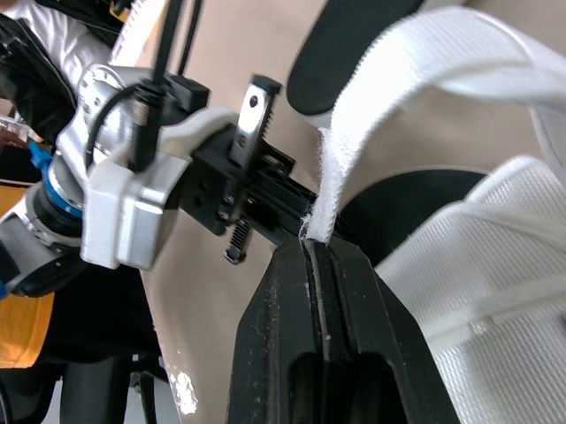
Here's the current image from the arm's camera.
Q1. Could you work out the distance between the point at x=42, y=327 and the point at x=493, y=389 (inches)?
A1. Around 22.6 in, point to point.

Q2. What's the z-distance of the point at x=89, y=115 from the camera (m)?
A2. 0.204 m, roughly.

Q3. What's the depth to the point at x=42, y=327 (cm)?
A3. The point at x=42, y=327 sits about 49.4 cm away.

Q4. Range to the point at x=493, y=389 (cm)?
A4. About 10.3 cm from the camera.

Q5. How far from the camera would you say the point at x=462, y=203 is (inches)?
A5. Estimated at 5.7 in.

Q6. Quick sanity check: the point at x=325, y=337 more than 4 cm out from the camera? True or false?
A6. true

